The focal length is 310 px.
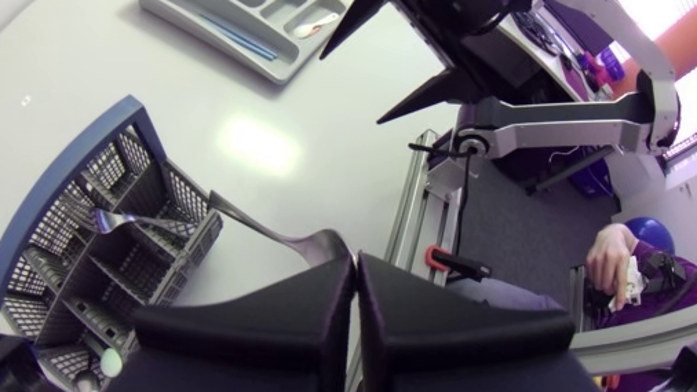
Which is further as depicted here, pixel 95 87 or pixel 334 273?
pixel 95 87

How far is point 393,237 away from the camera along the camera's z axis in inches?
17.22

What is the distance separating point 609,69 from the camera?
1.343 m

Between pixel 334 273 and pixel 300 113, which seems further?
pixel 300 113

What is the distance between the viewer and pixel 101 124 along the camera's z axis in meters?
0.142

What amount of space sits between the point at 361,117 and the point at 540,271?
1748 mm

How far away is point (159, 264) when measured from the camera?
0.305 meters

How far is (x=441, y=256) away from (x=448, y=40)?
0.277 m

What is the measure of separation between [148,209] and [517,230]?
6.099 feet

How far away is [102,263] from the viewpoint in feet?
0.702

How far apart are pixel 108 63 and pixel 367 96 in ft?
1.469

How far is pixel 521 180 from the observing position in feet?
6.065

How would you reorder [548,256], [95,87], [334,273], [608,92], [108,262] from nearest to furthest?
[334,273] < [108,262] < [95,87] < [608,92] < [548,256]

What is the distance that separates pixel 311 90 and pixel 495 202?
58.93 inches

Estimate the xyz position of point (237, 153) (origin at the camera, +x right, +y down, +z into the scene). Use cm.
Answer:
(-14.8, -5.6, 39.6)

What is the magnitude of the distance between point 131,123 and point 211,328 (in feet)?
0.592

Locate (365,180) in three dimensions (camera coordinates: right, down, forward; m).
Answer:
(0.026, -0.022, 0.464)

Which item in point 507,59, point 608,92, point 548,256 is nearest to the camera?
point 608,92

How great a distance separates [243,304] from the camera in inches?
2.17

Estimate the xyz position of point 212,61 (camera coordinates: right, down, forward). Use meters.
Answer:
(-0.215, -0.209, 0.425)

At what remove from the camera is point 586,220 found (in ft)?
7.063

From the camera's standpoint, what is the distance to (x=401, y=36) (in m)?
0.647

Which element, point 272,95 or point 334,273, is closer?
point 334,273
